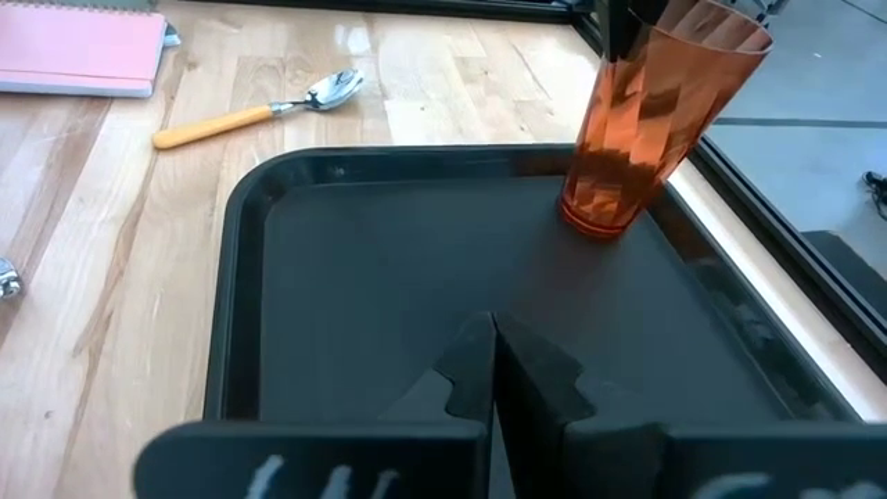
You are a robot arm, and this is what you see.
the spoon at pixel column 327, row 94 L-R distance from jaws (centimetres): left 12.1
the yellow handle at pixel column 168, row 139 ahead of fingertips along the approach axis (centimetres): 25.9
the yellow handle side-to-side offset from the fingertips (centimetres): left 22.8
remaining stroke from the fingertips to the spoon at pixel column 327, row 94 (centimetres): 33.8
Own-frame vertical fingertip shift toward the spoon at pixel column 327, row 94: up
